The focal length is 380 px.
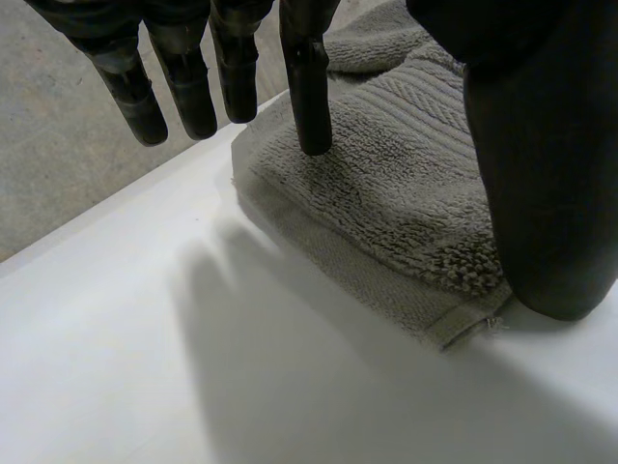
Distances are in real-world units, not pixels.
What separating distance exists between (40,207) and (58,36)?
0.24 meters

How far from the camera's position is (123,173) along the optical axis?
0.58 m

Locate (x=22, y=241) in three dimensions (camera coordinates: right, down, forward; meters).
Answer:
(-0.415, 0.009, 0.543)

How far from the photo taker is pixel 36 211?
1.778 feet

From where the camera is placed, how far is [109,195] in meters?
0.58

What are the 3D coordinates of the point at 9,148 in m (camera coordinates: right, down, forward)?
(-0.408, -0.118, 0.510)

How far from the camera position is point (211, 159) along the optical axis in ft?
1.69

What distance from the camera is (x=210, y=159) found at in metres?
0.51

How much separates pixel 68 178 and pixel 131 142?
103 millimetres

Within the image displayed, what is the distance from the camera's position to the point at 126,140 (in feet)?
1.87

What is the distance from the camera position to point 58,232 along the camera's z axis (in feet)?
1.77

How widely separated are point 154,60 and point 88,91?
4.04 inches

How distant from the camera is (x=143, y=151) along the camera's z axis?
58.4cm

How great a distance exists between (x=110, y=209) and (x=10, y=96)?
0.19 meters

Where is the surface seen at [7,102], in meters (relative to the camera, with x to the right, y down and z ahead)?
(-0.401, -0.175, 0.497)

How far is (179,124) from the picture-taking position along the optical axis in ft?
1.96
